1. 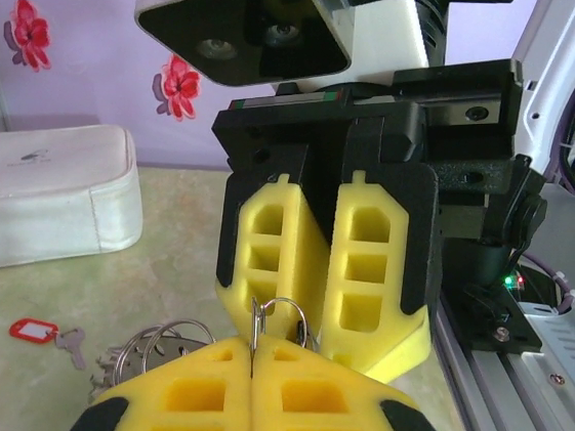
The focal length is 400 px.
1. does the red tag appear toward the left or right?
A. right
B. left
B
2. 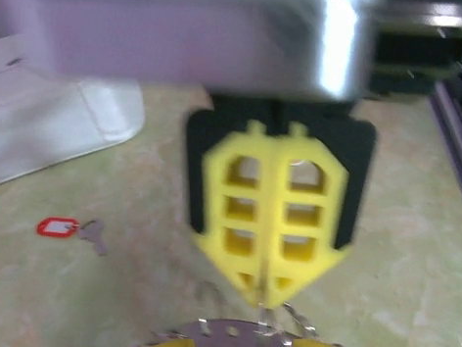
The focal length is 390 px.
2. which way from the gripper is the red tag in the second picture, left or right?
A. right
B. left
B
